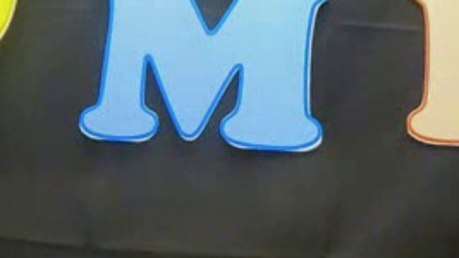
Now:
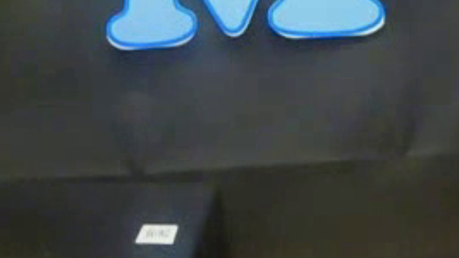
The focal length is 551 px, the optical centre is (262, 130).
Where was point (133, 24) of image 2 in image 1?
[103, 118]
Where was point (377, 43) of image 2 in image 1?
[313, 159]
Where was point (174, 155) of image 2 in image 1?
[124, 235]
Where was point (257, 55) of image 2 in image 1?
[206, 159]
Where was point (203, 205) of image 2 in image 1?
out of view
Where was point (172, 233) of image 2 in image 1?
out of view
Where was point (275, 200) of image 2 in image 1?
out of view
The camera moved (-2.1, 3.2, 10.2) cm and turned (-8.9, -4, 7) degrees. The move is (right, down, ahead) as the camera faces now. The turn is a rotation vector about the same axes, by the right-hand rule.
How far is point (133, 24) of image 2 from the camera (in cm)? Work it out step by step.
Same point in image 1: (103, 118)
Lens distortion: too large to triangulate
Estimated depth: about 64.5 cm
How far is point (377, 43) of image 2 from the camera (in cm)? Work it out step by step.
Same point in image 1: (313, 159)
Lens distortion: too large to triangulate
Estimated depth: about 64.9 cm
